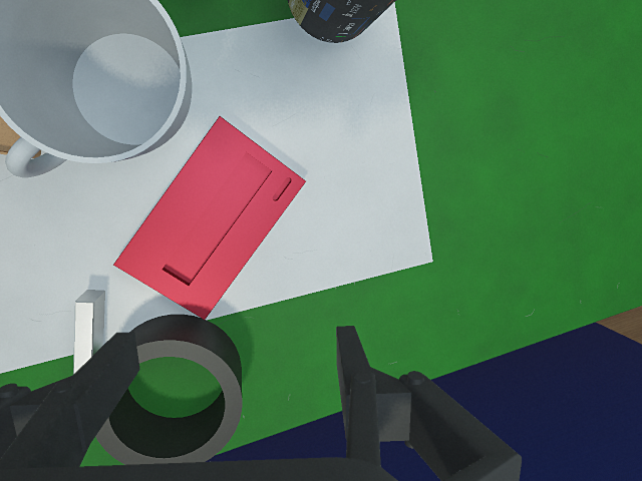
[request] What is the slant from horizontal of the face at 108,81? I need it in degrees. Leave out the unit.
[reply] 0
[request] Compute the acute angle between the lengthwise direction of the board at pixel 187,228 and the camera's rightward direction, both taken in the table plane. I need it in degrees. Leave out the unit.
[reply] 53
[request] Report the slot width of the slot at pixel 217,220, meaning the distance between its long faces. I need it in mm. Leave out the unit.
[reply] 22
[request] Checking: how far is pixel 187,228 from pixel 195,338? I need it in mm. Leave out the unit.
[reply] 76
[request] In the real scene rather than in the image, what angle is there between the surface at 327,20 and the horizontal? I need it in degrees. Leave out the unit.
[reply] 90
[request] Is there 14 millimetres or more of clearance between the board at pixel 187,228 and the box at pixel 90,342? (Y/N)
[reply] Y
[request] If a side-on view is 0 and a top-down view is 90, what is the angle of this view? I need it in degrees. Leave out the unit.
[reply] 74
